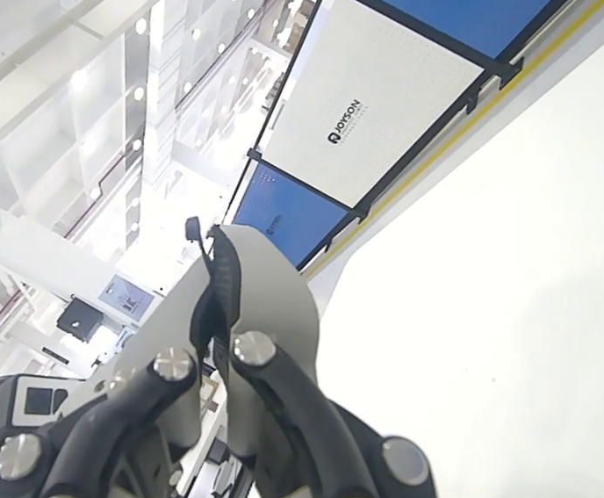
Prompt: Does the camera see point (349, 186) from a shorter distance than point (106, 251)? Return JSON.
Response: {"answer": true}

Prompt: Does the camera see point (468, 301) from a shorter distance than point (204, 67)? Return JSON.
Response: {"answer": true}

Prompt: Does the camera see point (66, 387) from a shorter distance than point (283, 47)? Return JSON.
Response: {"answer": true}

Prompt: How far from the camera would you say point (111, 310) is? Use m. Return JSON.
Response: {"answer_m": 3.98}

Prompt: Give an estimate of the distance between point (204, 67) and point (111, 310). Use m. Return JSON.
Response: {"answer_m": 4.20}

